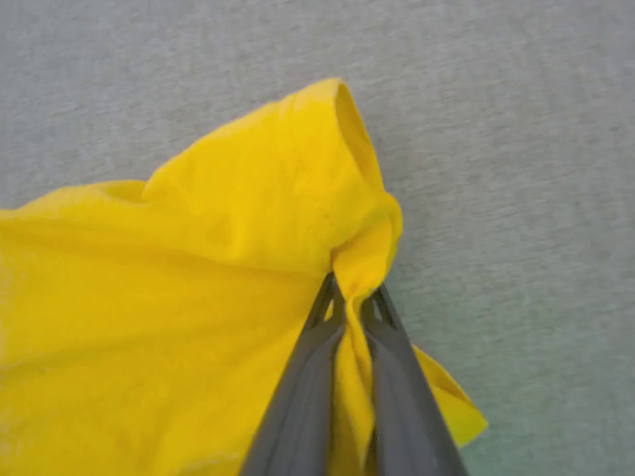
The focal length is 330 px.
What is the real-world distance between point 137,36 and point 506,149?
151 millimetres

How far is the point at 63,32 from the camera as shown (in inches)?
5.84

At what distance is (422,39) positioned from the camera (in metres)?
0.114

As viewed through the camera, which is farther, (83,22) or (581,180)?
(83,22)

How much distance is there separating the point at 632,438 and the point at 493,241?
7.2 centimetres

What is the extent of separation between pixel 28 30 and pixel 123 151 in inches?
3.64

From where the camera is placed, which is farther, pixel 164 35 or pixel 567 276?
pixel 164 35

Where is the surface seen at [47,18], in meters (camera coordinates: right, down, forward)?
(-0.123, -0.100, 0.154)

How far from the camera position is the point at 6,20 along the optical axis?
0.162m

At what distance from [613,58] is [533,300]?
9.2 cm

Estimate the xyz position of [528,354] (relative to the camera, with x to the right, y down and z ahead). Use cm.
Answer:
(6.4, 3.6, 9.3)

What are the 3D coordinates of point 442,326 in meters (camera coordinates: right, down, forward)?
(0.039, 0.028, 0.098)

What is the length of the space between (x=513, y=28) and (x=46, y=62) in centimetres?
19.0

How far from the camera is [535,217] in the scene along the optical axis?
0.097 metres

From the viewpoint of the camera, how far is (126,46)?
5.44 inches

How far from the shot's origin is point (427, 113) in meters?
0.108

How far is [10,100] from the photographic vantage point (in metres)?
0.144

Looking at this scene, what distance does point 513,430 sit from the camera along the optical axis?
3.60 inches

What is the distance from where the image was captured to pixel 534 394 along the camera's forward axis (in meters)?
0.091

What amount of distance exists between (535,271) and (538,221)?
0.016 meters

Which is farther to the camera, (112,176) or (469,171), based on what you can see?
(112,176)
